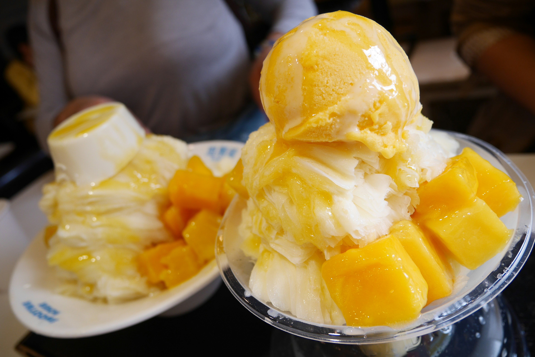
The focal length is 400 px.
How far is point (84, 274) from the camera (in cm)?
24.5
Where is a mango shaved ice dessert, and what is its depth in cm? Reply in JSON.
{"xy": [358, 184], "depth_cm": 16.2}
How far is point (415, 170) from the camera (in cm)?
16.4
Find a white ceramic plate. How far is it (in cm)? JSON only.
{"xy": [104, 315], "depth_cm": 23.0}
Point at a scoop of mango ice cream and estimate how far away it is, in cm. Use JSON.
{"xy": [340, 83], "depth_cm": 15.3}
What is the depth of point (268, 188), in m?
0.172
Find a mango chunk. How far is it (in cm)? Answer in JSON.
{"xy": [376, 284], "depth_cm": 14.5}
